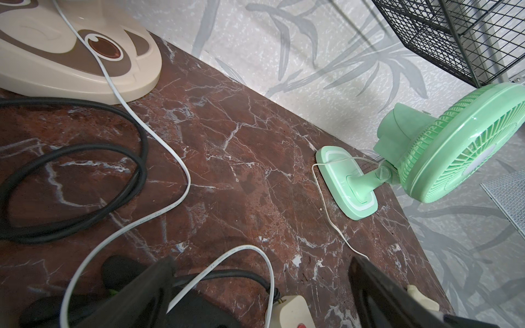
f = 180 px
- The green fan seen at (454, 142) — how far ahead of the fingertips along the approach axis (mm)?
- roughly 187 mm
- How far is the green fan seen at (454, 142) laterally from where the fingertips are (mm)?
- right 280 mm
